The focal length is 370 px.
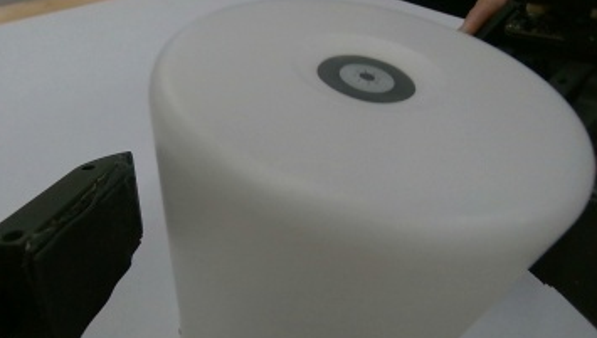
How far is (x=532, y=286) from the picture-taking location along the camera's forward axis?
0.620 feet

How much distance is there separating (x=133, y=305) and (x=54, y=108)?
0.16m

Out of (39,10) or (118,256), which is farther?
(39,10)

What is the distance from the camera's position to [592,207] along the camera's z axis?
70 mm

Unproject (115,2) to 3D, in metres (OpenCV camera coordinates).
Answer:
(-0.197, -0.179, 0.377)

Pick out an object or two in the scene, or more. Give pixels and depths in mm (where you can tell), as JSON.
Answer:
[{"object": "small grey ring", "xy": [364, 76]}, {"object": "cylinder", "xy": [364, 211], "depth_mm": 46}]

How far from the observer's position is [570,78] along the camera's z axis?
142mm

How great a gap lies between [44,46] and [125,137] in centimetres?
14.7

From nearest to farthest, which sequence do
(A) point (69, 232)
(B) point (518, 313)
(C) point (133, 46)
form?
(A) point (69, 232), (B) point (518, 313), (C) point (133, 46)

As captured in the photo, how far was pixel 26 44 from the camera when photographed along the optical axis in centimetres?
29.2

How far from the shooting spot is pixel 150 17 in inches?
14.07

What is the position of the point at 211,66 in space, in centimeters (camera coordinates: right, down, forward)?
(-1.5, -1.7, 6.1)

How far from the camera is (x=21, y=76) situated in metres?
0.26

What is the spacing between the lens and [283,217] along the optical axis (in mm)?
47

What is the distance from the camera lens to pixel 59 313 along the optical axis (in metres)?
0.06

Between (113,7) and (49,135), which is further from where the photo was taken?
(113,7)

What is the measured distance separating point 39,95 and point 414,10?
1.387 feet

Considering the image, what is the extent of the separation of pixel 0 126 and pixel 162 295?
16.1cm
